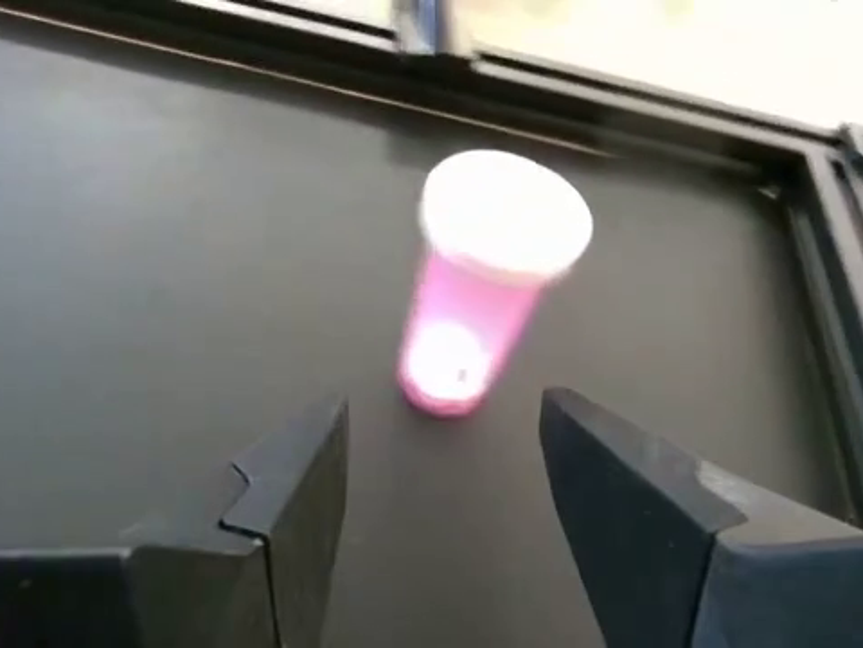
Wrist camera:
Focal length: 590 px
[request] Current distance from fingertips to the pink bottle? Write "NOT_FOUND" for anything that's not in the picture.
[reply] Roughly 2.8 cm.
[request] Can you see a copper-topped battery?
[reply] No
